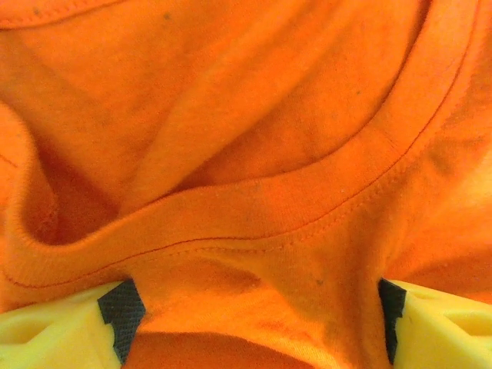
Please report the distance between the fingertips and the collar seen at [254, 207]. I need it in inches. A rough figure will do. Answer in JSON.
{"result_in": 1}
